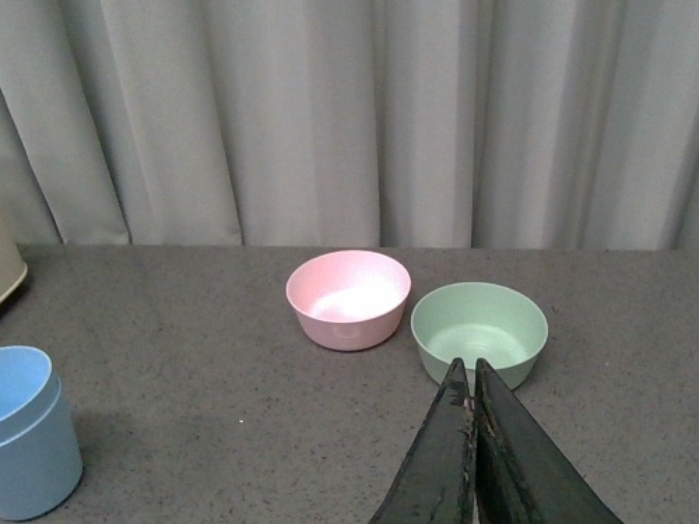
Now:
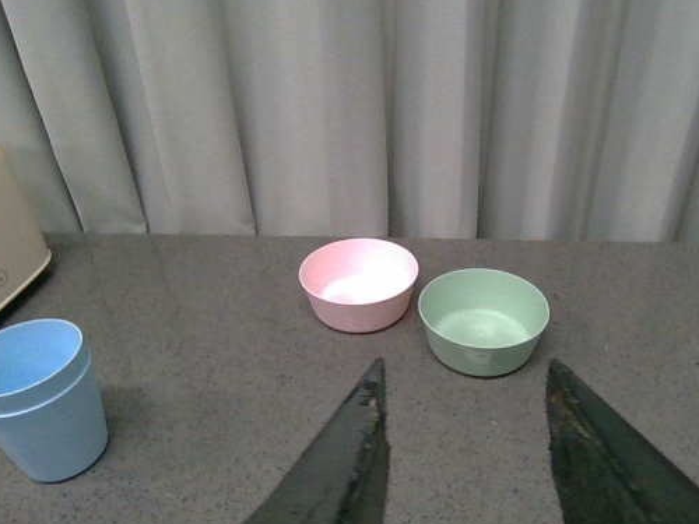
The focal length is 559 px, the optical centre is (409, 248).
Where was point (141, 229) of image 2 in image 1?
[124, 240]
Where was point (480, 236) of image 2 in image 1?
[474, 245]
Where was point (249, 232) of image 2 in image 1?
[235, 243]
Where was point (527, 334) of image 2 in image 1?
[525, 351]
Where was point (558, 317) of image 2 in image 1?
[556, 332]
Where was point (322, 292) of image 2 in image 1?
[310, 309]
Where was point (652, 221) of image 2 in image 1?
[651, 229]
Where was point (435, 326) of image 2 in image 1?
[428, 343]
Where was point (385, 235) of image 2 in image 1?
[376, 245]
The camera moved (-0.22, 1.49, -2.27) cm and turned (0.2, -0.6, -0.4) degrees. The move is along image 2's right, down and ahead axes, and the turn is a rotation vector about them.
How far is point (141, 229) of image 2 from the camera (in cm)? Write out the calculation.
Match in image 1: (124, 240)
Lens distortion: small
Corrected for the turn = (124, 240) rotated by (-0.2, 0.6, 0.4) degrees = (131, 240)
Disparity in y = 240 - 229 = 11 px
Pixels from centre = 240 - 248 = -8 px
Depth = (focal length * move down - pixels from centre * move ahead) / disparity = (559 * 1.49 - (-8) * (-2.27)) / 11 = (832.91 - 18.16) / 11 = 814.75 / 11 = 74.1 cm
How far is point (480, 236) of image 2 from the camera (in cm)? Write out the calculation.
Match in image 1: (474, 245)
Lens distortion: small
Corrected for the turn = (474, 245) rotated by (-0.2, 0.6, 0.4) degrees = (480, 247)
Disparity in y = 247 - 236 = 11 px
Pixels from centre = 247 - 248 = -1 px
Depth = (focal length * move down - pixels from centre * move ahead) / disparity = (559 * 1.49 - (-1) * (-2.27)) / 11 = (832.91 - 2.27) / 11 = 830.64 / 11 = 75.5 cm
